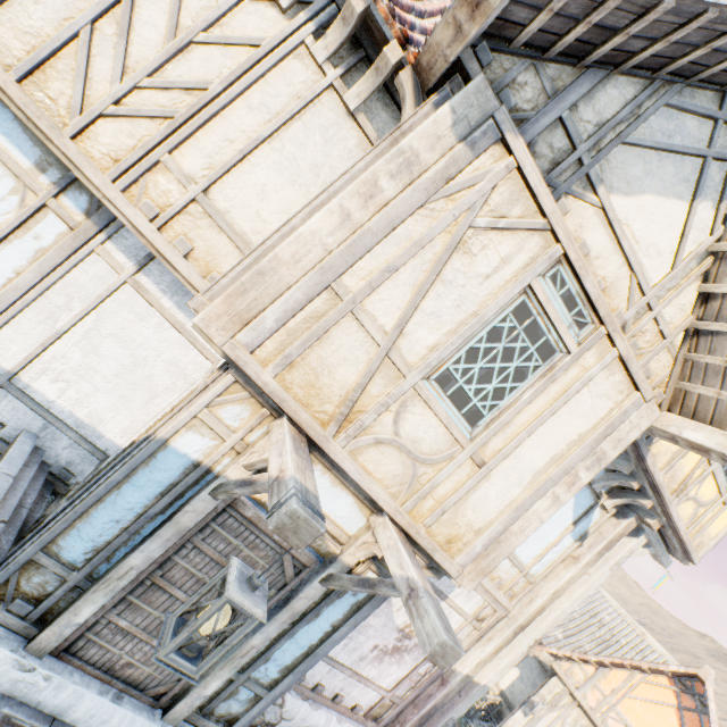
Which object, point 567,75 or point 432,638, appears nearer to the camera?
point 432,638

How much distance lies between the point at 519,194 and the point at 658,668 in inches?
491

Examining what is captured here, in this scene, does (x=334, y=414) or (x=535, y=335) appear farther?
(x=535, y=335)

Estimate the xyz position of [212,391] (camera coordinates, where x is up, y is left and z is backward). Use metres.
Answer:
(-0.24, 1.28, -3.09)

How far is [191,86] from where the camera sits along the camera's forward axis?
3.38m

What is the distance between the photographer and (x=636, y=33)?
9.38ft

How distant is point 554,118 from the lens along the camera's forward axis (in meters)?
3.29

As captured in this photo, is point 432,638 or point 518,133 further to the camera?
point 518,133

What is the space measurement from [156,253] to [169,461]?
2.08 meters

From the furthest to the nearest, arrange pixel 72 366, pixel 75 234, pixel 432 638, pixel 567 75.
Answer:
pixel 72 366 > pixel 75 234 > pixel 567 75 > pixel 432 638

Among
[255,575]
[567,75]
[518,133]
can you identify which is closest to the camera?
[255,575]

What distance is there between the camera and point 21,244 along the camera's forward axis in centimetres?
384

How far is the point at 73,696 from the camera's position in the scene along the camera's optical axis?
319cm

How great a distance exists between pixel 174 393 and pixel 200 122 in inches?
118

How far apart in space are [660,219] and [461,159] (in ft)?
8.25

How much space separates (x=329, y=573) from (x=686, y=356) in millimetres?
4710

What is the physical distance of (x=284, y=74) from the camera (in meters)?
3.57

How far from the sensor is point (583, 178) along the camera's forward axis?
354 cm

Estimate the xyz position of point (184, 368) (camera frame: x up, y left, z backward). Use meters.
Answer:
(-0.06, 2.21, -4.50)

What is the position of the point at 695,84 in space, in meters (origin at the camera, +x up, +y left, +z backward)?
(2.73, -3.25, -3.55)

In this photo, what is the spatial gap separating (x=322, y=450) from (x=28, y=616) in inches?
113

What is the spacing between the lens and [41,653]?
10.3 feet

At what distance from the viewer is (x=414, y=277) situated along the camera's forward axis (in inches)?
123
